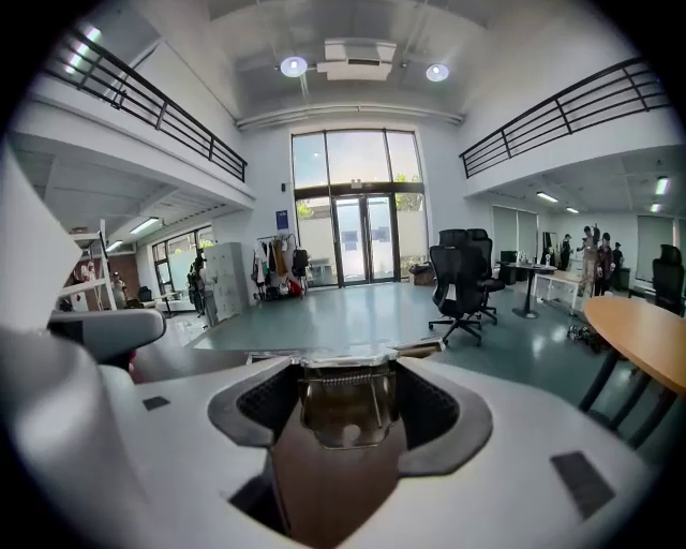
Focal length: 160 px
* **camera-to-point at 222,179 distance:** 7.2 feet
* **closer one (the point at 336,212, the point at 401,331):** The point at 401,331
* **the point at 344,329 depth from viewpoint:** 6.7 feet
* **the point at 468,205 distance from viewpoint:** 12.0 feet
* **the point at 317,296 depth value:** 11.8 feet
